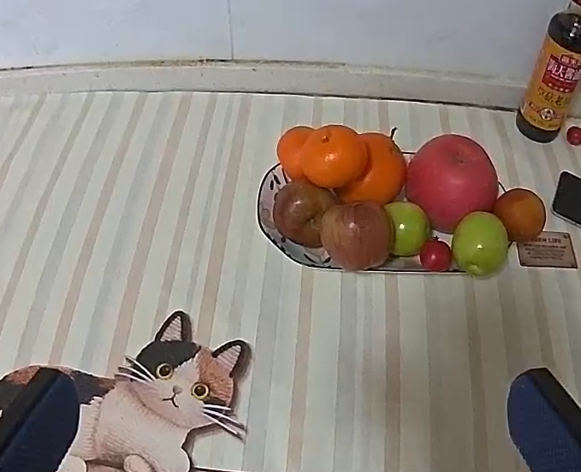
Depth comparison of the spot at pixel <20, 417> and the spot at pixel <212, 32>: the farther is the spot at pixel <212, 32>.
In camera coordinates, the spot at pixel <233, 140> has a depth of 25.0 inches.
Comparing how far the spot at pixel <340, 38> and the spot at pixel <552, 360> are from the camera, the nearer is the spot at pixel <552, 360>.
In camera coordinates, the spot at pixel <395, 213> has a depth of 19.7 inches.
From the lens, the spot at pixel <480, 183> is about 19.4 inches away.
